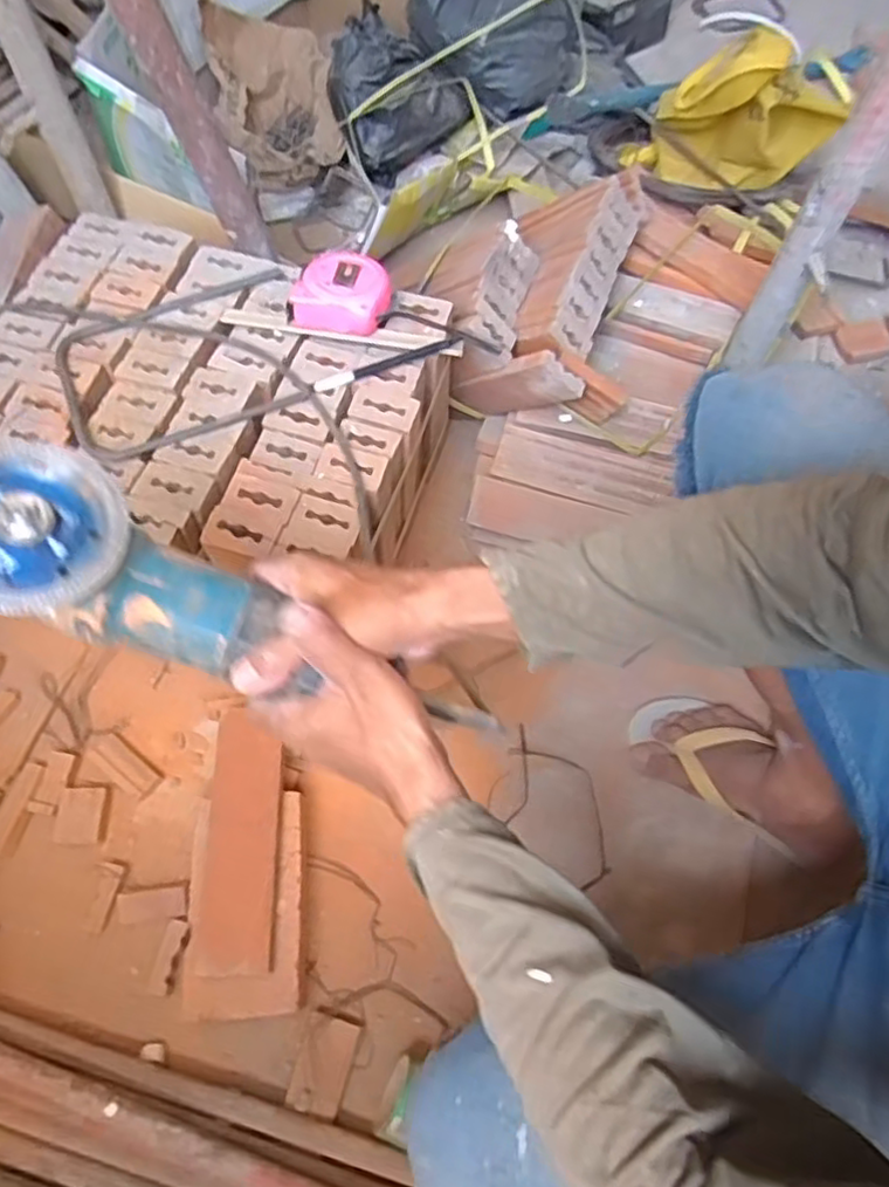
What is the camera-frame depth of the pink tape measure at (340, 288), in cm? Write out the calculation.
Edge pixels: (289, 293), (393, 293)
Actual size across the line of sight ~ 10.2 cm
Size in pixels = 393 - 289 = 104 px
Focal length ~ 750 px
Depth = focal length * actual size / size in pixels = 750 * 10.2 / 104 = 73.6 cm
